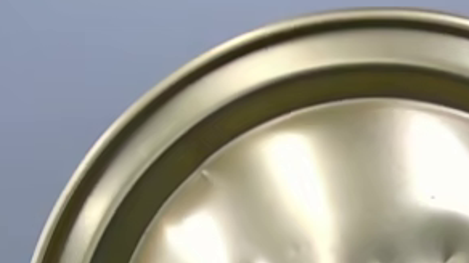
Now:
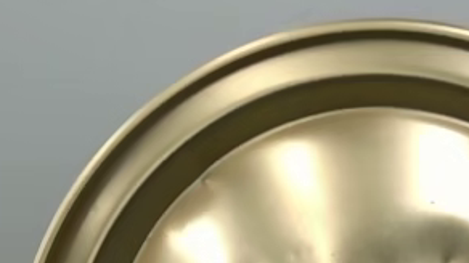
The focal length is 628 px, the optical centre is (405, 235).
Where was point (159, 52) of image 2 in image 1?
out of view
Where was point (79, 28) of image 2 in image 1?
out of view
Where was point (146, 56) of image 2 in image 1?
out of view
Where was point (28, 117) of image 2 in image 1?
out of view
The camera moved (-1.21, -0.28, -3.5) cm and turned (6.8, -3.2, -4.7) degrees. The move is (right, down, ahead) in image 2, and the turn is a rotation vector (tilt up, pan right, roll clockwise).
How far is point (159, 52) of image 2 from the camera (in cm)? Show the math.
Same point in image 1: out of view, so can't triangulate
Depth ≈ 38.2 cm
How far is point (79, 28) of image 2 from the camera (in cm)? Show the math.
Same point in image 1: out of view, so can't triangulate
Depth ≈ 38.0 cm
